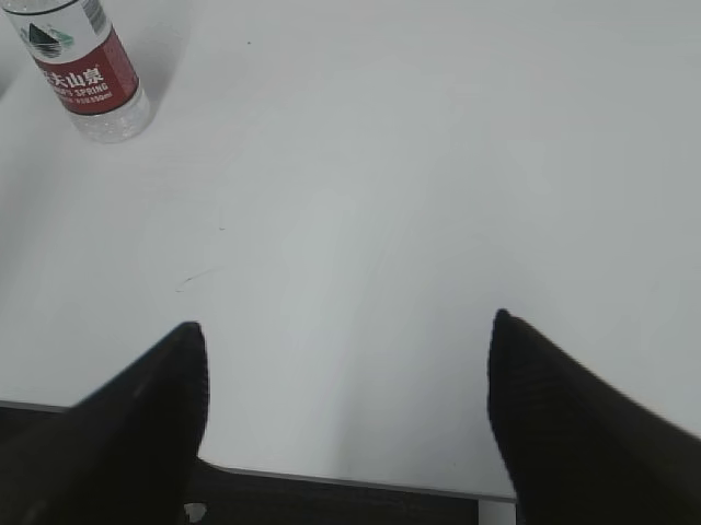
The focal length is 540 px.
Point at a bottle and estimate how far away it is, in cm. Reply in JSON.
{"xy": [71, 41], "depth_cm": 38.3}
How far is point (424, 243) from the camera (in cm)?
38.9
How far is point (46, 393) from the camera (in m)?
0.34
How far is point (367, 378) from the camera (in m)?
0.34
